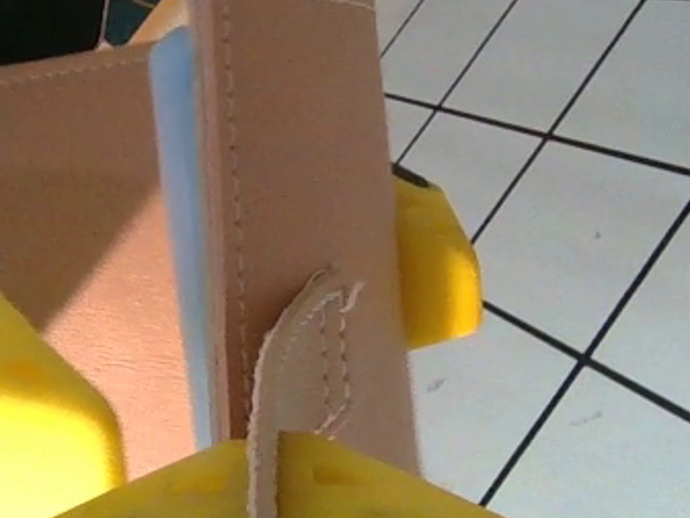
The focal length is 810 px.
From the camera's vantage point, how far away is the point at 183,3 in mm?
723

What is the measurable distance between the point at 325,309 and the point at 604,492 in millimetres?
259

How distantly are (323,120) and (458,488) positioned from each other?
11.68 inches

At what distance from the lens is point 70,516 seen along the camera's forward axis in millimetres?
72

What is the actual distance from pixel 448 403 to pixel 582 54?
0.716 ft

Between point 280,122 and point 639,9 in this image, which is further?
point 639,9

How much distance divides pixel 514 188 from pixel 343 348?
352 millimetres

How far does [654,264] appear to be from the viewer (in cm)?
38.0

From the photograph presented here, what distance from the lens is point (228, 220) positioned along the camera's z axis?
0.10 meters

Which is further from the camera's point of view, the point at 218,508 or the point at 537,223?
the point at 537,223

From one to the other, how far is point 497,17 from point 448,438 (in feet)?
0.97

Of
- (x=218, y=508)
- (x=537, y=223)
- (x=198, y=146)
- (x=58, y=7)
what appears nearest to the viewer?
(x=218, y=508)

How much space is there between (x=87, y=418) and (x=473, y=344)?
342mm

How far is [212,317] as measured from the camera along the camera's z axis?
0.11 metres

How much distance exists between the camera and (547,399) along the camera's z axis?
0.38 meters

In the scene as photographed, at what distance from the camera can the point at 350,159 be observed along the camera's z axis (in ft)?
0.41

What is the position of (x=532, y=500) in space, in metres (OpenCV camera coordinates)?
(0.077, 0.100, 0.360)

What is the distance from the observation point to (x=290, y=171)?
114 millimetres

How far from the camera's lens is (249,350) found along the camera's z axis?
106 millimetres

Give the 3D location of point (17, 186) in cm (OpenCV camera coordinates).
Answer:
(-5.9, -1.3, 14.0)

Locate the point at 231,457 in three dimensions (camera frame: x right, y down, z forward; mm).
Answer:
(-12, 20, 85)

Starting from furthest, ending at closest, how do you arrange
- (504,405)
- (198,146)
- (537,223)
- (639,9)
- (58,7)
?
(639,9) > (537,223) > (504,405) > (58,7) > (198,146)
